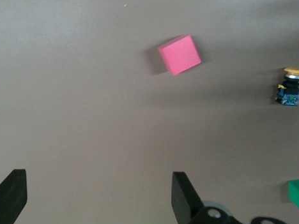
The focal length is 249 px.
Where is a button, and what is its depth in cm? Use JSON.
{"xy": [290, 88], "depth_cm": 52.4}
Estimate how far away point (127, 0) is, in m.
0.522
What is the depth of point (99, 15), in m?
0.532
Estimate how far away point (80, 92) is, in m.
0.574
